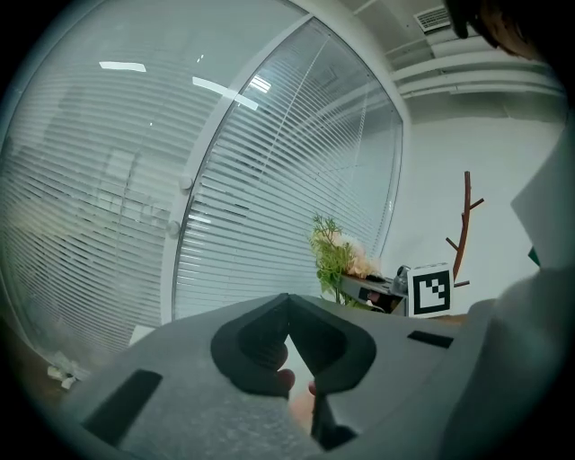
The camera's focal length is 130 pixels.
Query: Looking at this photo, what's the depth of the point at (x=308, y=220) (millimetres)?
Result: The depth is 478 millimetres.
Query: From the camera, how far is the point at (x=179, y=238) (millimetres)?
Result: Roughly 273 millimetres from the viewpoint.
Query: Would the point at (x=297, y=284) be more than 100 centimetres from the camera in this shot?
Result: nope
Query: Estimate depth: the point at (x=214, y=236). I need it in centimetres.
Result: Roughly 32.9 centimetres.
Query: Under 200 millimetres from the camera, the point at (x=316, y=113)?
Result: nope
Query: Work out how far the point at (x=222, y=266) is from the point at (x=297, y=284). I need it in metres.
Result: The distance is about 0.296 metres.
